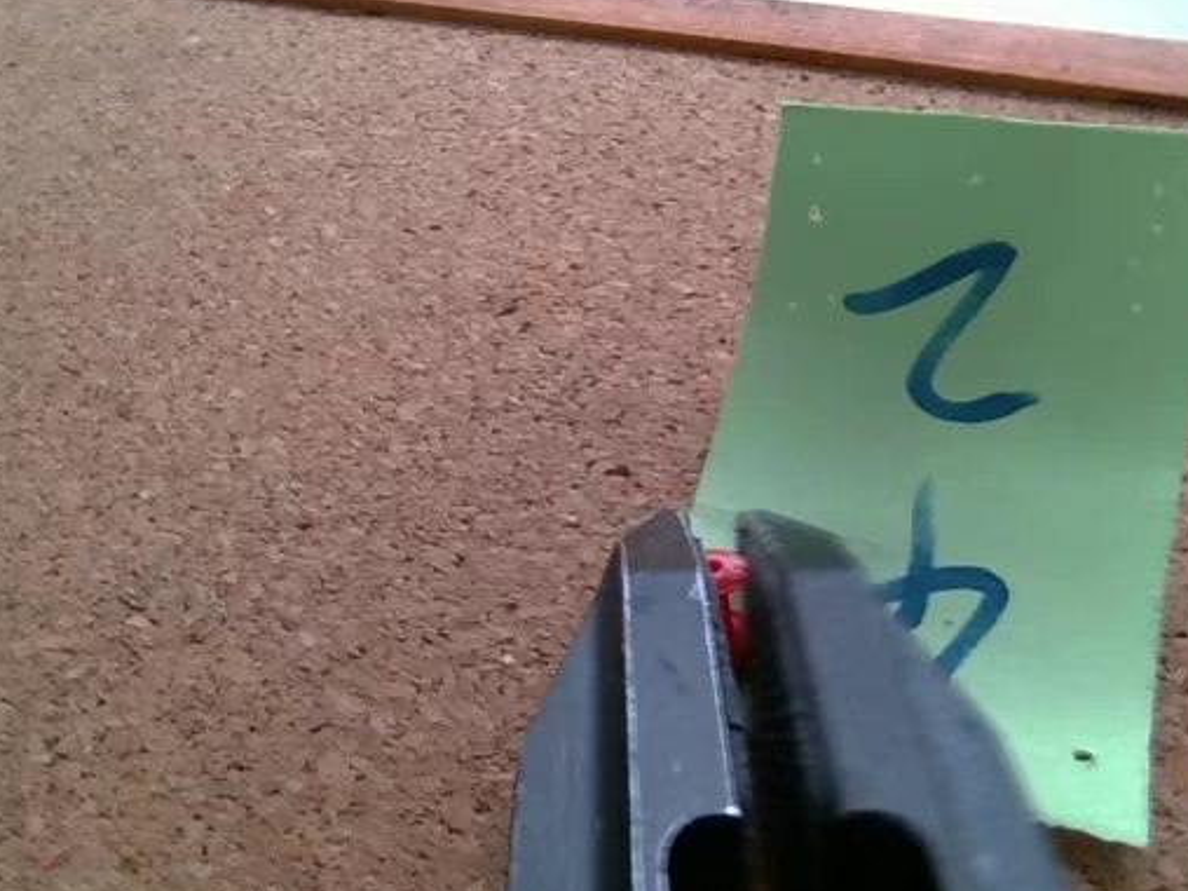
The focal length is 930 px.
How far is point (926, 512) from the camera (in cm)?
10.5
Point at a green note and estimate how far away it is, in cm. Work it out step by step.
Position in the image: (987, 298)
Edges: (719, 421), (1178, 490)
Size in pixels = √((1178 − 719)² + (490 − 421)²) = 464 px
Physical size ≈ 5.2 cm
Depth = focal length × physical size ÷ size in pixels = 930 × 5.2 ÷ 464 = 10.4 cm
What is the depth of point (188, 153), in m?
0.166
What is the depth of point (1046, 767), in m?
0.088
